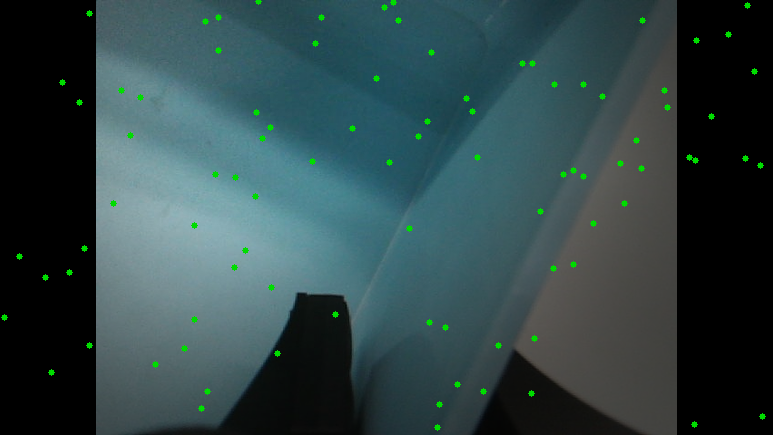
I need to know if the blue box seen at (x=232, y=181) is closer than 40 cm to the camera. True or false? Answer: True.
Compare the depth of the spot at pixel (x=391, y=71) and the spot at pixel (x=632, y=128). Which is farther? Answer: The spot at pixel (x=632, y=128).
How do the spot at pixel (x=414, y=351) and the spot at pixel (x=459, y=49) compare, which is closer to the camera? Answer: The spot at pixel (x=414, y=351).
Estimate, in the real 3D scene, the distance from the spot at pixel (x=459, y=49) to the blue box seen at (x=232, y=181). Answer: 10.0 cm.
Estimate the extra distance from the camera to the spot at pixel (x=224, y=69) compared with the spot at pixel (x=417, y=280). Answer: 5.9 cm.
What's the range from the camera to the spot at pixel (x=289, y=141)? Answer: 18.1 cm.
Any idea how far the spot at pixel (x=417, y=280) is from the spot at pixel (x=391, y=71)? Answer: 9.5 cm.
